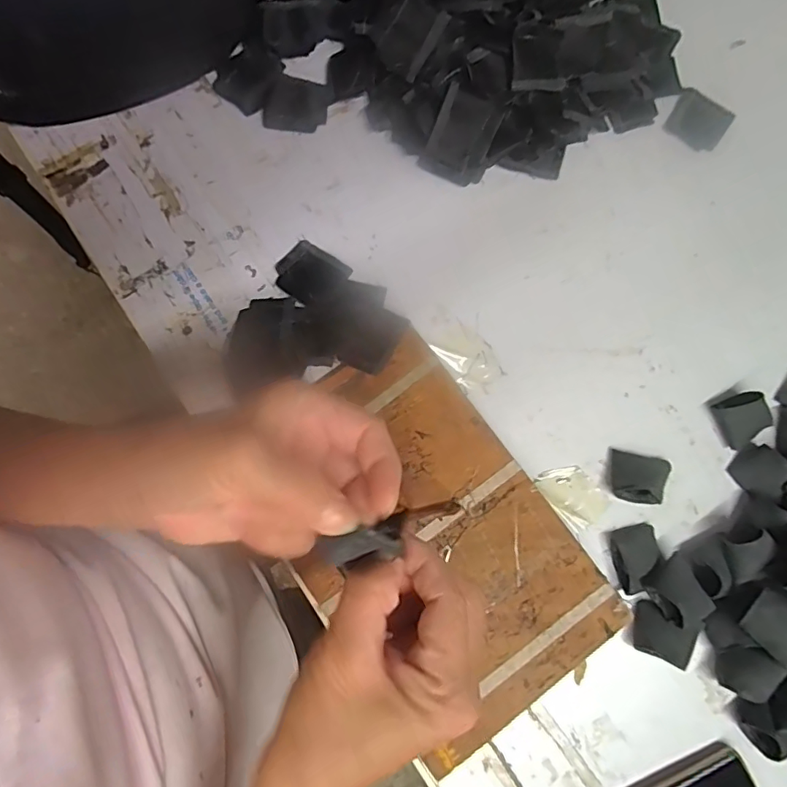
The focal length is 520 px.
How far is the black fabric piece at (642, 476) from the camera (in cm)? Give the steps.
Endpoints: (605, 471), (666, 484)
True span ≈ 4.8 cm
Apparent span = sqrt((666 - 605)^2 + (484 - 471)^2) = 62 px
Distance = focal length * true span / apparent span = 520 * 4.8 / 62 = 40.3 cm
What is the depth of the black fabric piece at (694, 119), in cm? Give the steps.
Endpoints: (673, 106), (722, 137)
True span ≈ 5.2 cm
Apparent span = sqrt((722 - 673)^2 + (137 - 106)^2) = 58 px
Distance = focal length * true span / apparent span = 520 * 5.2 / 58 = 46.6 cm
